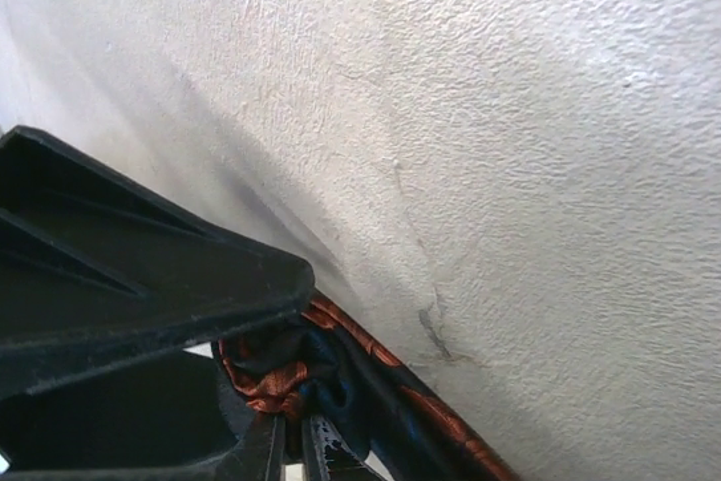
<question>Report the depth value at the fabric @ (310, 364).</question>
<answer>5.8 inches</answer>
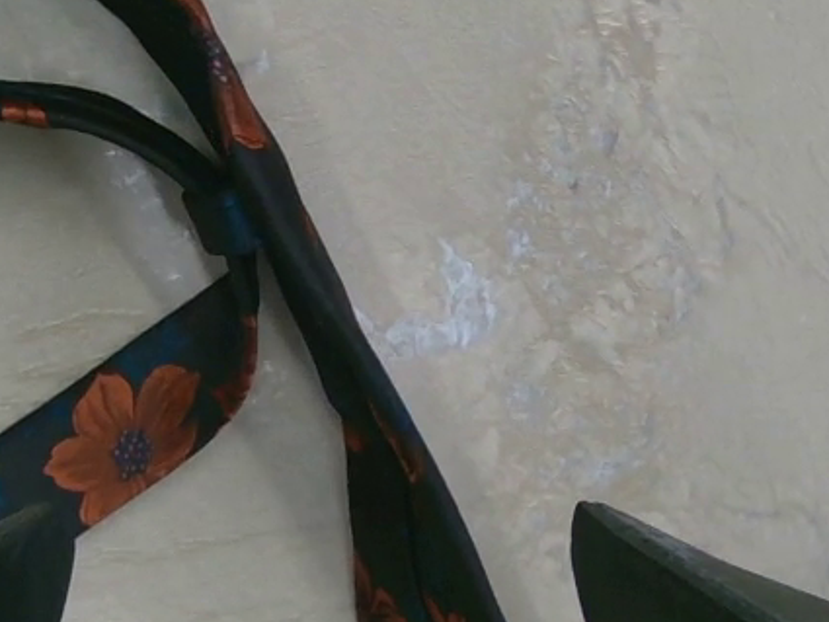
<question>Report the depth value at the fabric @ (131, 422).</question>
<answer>8.5 inches</answer>
